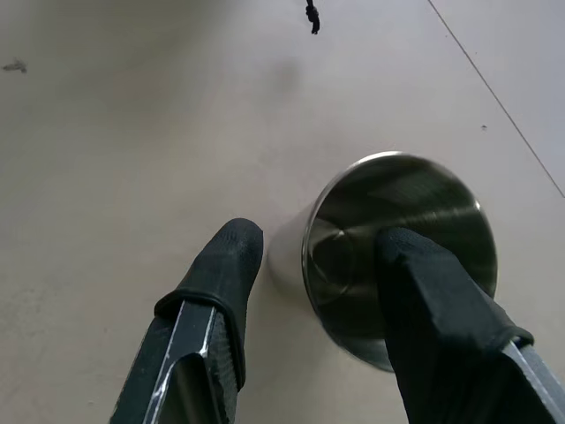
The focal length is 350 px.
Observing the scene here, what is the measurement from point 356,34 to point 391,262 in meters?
0.167

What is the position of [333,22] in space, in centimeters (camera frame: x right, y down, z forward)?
(3.0, -10.7, 19.6)

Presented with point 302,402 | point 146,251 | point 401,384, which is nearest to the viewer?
point 401,384

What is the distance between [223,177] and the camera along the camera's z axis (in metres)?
0.167

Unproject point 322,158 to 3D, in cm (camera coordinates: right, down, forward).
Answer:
(2.2, -2.8, 18.3)

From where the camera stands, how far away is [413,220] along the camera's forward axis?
12.8 centimetres

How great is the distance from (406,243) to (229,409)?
5.1cm

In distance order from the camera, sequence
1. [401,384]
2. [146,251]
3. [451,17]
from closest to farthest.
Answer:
[401,384]
[146,251]
[451,17]

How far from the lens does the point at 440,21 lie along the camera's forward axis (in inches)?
8.63

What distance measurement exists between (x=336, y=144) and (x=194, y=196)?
0.079 metres

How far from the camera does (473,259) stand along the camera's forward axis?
0.370 ft

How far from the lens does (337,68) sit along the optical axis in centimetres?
19.3

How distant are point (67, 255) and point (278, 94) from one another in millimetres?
124

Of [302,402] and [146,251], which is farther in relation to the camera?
[146,251]

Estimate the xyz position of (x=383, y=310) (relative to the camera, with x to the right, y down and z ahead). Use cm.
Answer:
(2.5, 2.4, 8.4)

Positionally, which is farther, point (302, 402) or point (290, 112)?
point (290, 112)

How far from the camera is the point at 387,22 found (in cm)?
20.7

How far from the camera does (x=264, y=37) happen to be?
0.601 ft

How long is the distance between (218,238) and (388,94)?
157 mm

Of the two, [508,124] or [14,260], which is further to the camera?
[508,124]

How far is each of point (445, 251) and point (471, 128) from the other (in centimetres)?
17.4

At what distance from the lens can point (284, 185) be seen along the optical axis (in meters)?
0.175

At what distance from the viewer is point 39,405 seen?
0.134m
